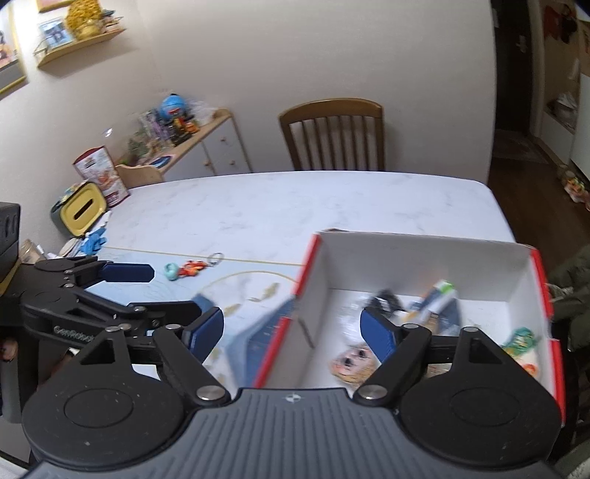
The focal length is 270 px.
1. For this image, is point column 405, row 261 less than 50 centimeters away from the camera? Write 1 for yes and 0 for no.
1
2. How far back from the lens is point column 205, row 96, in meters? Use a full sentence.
In this image, the depth of point column 205, row 96 is roughly 1.230 meters.
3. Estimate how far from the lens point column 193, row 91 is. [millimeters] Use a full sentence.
Point column 193, row 91 lies at roughly 1221 millimeters from the camera.
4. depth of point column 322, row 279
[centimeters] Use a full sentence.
From where the picture was taken, point column 322, row 279 is about 35.7 centimeters away.
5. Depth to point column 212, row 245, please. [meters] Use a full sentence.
The z-distance from the camera to point column 212, row 245 is 0.545 meters.
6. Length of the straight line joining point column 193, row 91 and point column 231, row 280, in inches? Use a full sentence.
In the real scene, point column 193, row 91 and point column 231, row 280 are separated by 48.3 inches, point to point.
